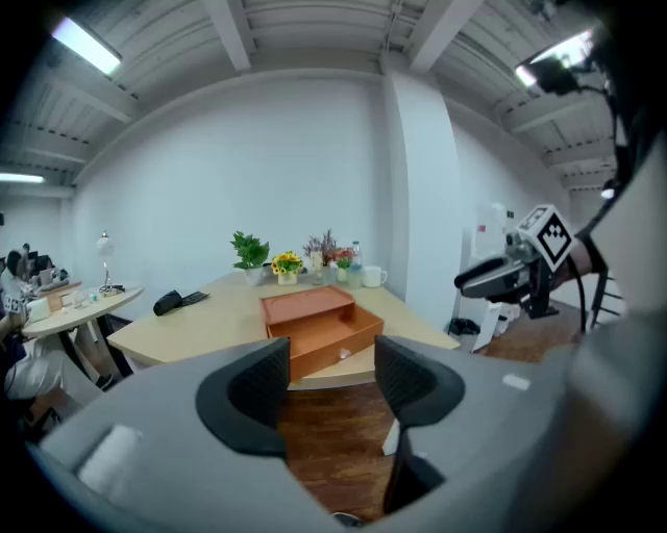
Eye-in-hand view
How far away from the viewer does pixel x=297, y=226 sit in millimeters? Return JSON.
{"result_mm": 1157}
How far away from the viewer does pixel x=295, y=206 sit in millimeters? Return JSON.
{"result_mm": 1129}
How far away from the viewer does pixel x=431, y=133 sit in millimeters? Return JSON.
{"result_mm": 908}
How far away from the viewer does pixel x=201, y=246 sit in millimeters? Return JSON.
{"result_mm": 1052}
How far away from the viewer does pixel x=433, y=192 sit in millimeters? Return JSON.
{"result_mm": 1010}
